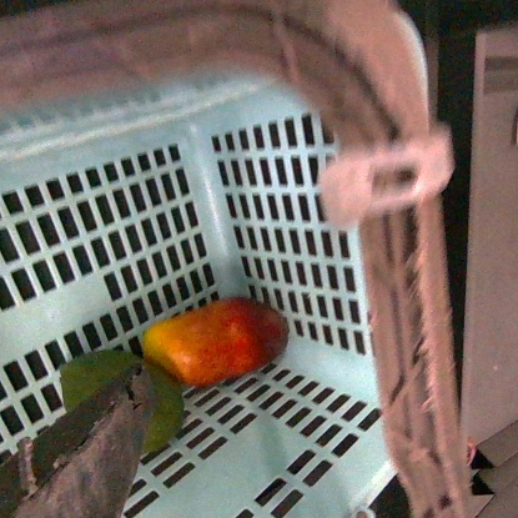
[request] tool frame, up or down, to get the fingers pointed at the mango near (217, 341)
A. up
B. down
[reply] B. down
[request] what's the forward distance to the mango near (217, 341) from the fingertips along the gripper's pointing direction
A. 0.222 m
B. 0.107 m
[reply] A. 0.222 m
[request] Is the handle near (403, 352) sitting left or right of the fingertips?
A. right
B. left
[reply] A. right
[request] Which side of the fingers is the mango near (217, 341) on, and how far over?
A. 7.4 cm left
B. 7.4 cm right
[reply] A. 7.4 cm left
